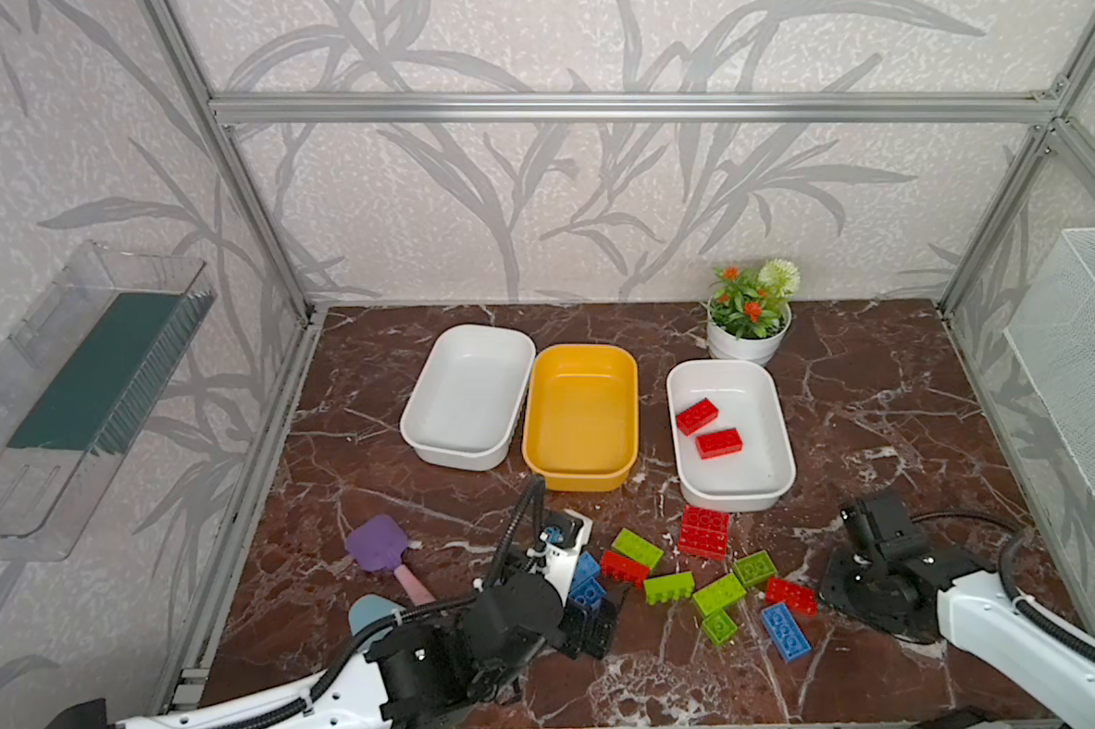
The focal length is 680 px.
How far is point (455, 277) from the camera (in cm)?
122.6
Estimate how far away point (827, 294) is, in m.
1.267
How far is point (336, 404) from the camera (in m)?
1.098
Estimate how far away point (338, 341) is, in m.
1.188
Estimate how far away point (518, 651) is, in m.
0.579
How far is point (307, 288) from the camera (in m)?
1.235
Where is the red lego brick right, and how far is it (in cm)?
(690, 421), 103.9 cm
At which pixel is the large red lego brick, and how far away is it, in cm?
(702, 533), 94.2 cm
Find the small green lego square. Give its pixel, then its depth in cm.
(719, 627), 85.1 cm
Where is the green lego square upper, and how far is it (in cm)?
(756, 568), 90.1 cm
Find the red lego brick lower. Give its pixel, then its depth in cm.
(777, 590), 87.9 cm
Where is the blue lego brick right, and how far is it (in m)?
(781, 624), 0.854 m
